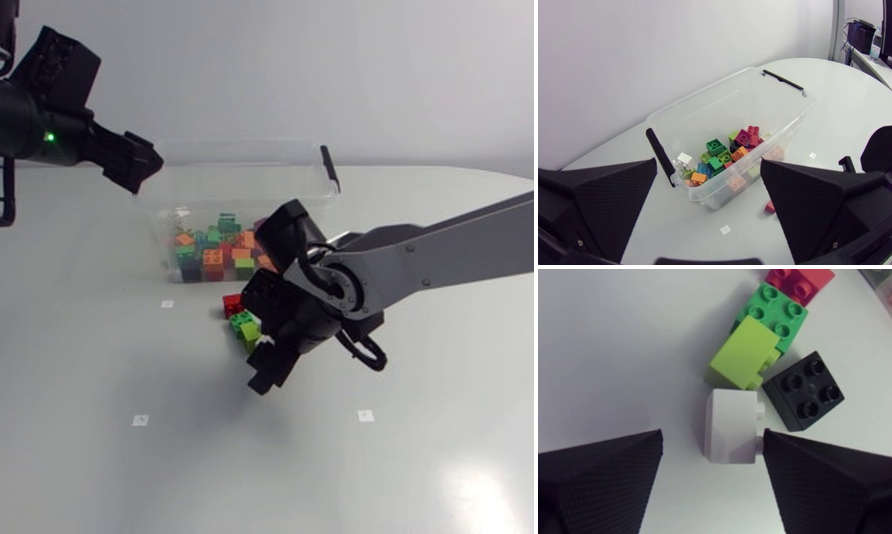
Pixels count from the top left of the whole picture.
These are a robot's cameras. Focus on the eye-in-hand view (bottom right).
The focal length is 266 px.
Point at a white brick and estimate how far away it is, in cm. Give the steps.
Position in the image: (732, 424)
Edges: (730, 463), (736, 390)
Size in the image = sqrt((736 - 730)^2 + (463 - 390)^2) = 73 px
True size: about 3.2 cm
Depth = focal length * true size / size in the image = 266 * 3.2 / 73 = 11.7 cm
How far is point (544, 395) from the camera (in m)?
0.130
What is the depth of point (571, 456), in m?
0.064
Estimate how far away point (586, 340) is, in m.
0.142
